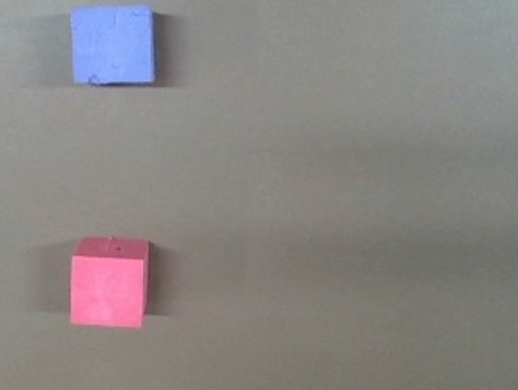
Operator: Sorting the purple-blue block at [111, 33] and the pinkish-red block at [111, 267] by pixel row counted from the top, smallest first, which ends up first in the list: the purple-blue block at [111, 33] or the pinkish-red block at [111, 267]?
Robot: The purple-blue block
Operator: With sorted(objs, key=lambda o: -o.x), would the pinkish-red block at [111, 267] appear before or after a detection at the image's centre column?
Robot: After
